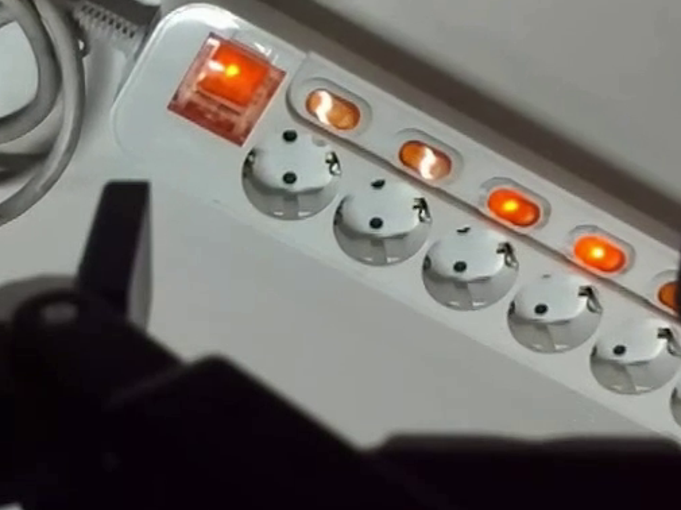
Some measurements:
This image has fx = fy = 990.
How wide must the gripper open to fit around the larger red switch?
Roughly 0.032 meters.
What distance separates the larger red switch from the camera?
It's about 0.377 meters away.
